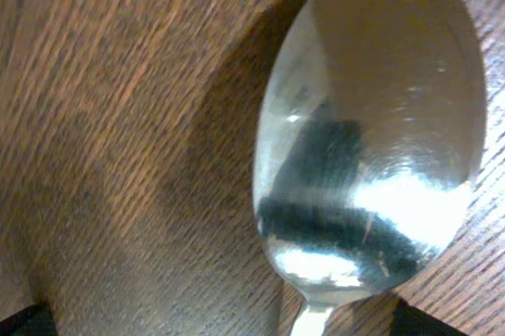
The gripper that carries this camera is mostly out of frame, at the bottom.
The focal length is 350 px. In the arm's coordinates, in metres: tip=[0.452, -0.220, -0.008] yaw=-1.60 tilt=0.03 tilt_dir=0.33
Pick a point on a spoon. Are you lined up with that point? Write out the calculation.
Spoon: at (370, 141)
Spot straight below the gripper: (218, 322)
Offset right in the picture ≈ 0.027 m
Offset up in the picture ≈ 0.053 m
Picture right, in the arm's axes = (cos(yaw), sin(yaw)) = (cos(-1.60), sin(-1.60)) = (-0.029, -1.000)
Picture up, in the arm's axes = (-sin(yaw), cos(yaw)) = (1.000, -0.029)
Move = offset right · picture right + offset up · picture up = 0.027 · (-0.029, -1.000) + 0.053 · (1.000, -0.029) = (0.052, -0.029) m
Target = tip + move = (0.452, -0.220) + (0.052, -0.029) = (0.504, -0.249) m
Distance to move = √(0.052² + (-0.029)²) = 0.060 m
Lined up (within 0.02 m)? 0.060 ≥ 0.02, so no
